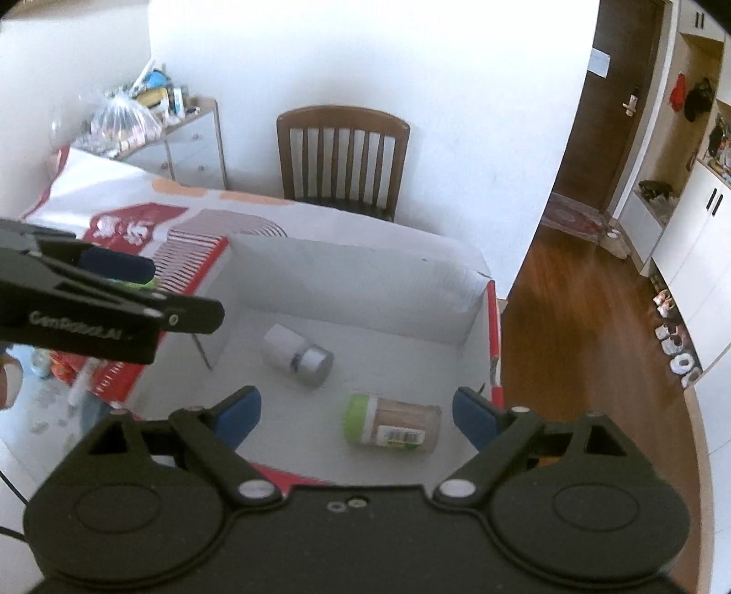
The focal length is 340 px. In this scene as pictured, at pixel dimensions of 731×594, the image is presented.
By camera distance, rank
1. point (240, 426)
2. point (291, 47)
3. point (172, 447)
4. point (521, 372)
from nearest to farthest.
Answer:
point (172, 447) → point (240, 426) → point (291, 47) → point (521, 372)

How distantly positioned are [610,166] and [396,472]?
2978 millimetres

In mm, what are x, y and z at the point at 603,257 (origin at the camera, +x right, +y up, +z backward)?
(1735, 393, -1931)

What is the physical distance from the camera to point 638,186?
186.3cm

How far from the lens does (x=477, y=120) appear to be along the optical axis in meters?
0.929

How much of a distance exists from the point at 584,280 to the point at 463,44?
1568mm

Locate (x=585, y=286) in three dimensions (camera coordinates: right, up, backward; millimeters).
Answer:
(1354, 154, -1698)

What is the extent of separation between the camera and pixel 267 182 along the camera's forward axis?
1.313 m

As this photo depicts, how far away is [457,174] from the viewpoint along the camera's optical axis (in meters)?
1.093

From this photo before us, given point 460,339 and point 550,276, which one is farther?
point 550,276

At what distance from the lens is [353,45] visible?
84.7 centimetres

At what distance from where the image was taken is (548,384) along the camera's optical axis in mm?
1255

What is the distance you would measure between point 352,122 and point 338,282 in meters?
0.895

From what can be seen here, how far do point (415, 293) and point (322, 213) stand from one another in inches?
11.49

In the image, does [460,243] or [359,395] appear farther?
[460,243]

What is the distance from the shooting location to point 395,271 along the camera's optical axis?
1.105 feet

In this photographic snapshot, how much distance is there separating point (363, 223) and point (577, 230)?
224.6 centimetres

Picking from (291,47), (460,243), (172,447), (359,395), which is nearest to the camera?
(172,447)

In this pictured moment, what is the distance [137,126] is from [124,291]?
107.5 centimetres

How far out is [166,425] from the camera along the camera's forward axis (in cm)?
7.8

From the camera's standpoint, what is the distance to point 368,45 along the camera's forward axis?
0.837 metres

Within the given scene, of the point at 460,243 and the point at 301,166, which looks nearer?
the point at 460,243

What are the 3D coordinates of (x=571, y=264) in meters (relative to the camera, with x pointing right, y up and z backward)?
(1.339, 0.300, -1.824)
